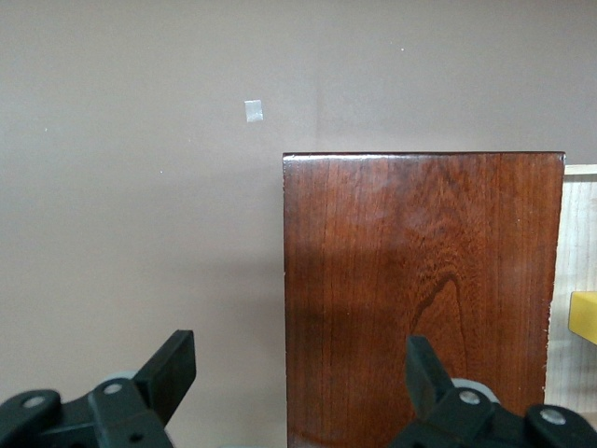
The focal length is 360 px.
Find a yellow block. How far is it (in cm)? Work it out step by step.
Pixel: (583, 302)
Edges: (583, 292), (583, 336)
Apparent span = 336 − 292 = 44 px
Real span ≈ 5.0 cm
Depth = focal length × real span / apparent span = 360 × 5.0 / 44 = 40.9 cm
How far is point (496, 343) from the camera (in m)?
0.347
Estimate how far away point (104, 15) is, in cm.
50.9
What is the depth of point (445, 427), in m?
0.090
